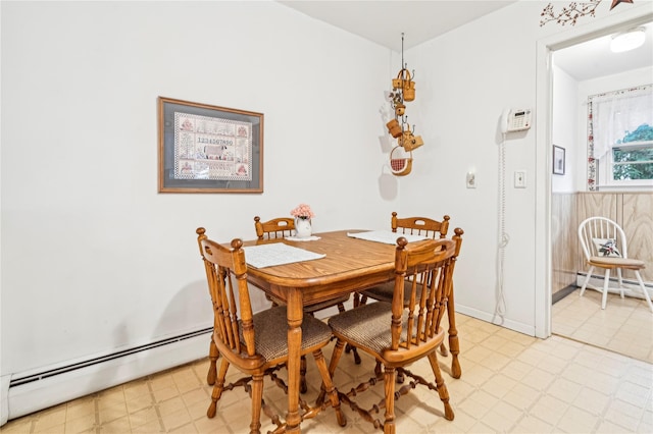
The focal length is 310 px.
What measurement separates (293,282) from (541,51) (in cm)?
241

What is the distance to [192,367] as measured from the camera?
1943 millimetres

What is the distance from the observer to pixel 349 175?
282cm

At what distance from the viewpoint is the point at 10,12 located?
4.78 ft

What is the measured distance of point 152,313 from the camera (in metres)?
1.87

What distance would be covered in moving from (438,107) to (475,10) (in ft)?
2.48

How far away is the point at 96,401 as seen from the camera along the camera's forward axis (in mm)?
1614

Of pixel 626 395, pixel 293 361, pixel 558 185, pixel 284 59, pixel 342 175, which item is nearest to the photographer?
pixel 293 361

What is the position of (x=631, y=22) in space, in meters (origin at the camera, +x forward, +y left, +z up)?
(1.87, -1.82, 1.16)

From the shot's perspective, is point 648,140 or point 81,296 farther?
point 648,140

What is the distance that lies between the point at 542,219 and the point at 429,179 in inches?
39.1

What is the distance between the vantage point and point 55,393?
1.58 metres

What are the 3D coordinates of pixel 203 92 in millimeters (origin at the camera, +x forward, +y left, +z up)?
(1997, 787, 801)

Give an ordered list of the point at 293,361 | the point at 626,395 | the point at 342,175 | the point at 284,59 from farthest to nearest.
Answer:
the point at 342,175 → the point at 284,59 → the point at 626,395 → the point at 293,361

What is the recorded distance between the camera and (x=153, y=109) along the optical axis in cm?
182

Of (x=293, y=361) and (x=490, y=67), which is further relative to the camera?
(x=490, y=67)

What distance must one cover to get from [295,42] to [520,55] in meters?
1.69

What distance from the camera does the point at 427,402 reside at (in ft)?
5.22

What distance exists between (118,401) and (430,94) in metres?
3.21

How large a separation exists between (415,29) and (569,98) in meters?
2.10

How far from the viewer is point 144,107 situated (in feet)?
5.90

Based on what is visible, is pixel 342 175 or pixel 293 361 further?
pixel 342 175

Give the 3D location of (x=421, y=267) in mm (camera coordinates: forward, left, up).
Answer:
(1280, -392, -207)
